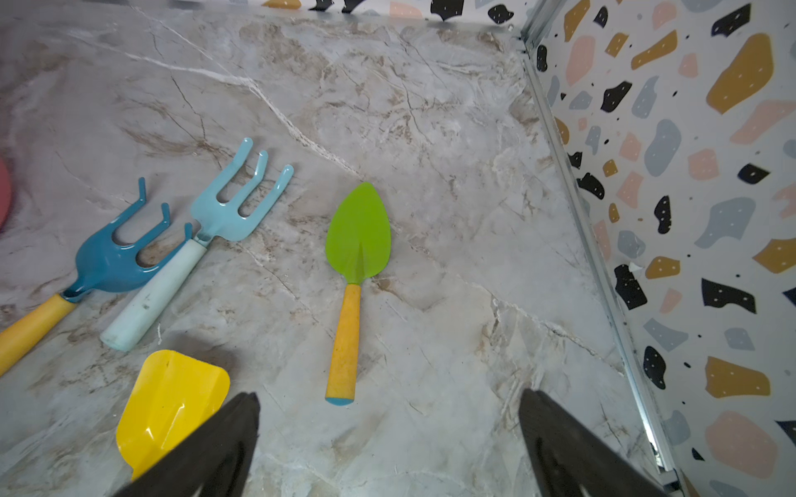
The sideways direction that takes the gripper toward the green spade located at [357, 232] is left.
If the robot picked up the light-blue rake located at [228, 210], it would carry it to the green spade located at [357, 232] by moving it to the right in the frame.
